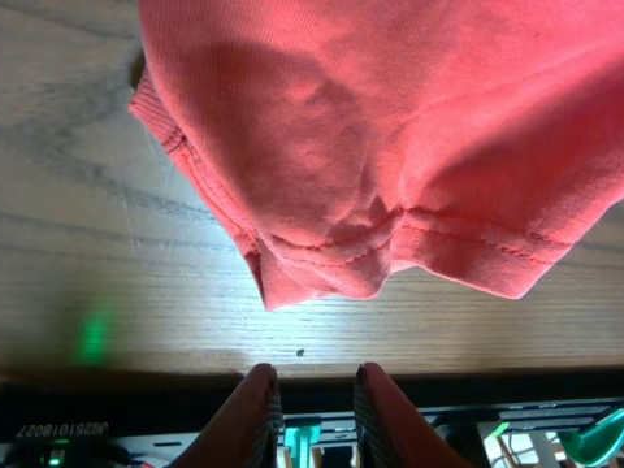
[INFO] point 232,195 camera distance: 0.127 m
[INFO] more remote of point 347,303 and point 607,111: point 347,303
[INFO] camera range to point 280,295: 0.169 m
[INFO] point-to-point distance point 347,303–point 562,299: 0.120 m
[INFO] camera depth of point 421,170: 0.143 m
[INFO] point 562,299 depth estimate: 0.228 m
